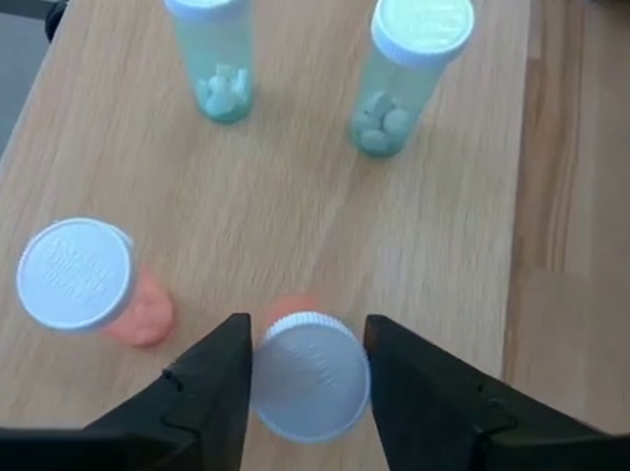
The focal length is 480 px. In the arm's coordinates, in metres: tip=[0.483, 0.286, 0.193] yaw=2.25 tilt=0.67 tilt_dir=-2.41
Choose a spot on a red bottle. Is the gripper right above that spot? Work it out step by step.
Red bottle: pixel (305, 376)
Going straight down, the gripper lands at: (316, 338)
Gap right in the picture ≈ -0.003 m
Gap up in the picture ≈ -0.009 m
Picture right, in the arm's axes = (cos(yaw), sin(yaw)) = (cos(2.25), sin(2.25)) = (-0.628, 0.778)
Picture up, in the arm's axes = (-sin(yaw), cos(yaw)) = (-0.778, -0.628)
Move = gap right × picture right + gap up × picture up = -0.003 × (-0.628, 0.778) + (-0.009) × (-0.778, -0.628) = (0.009, 0.003) m
New position = tip + move = (0.483, 0.286) + (0.009, 0.003) = (0.492, 0.289) m
Length of the move = √(0.009² + 0.003²) = 0.009 m
Lined up (within 0.02 m)? 0.009 < 0.02, so yes
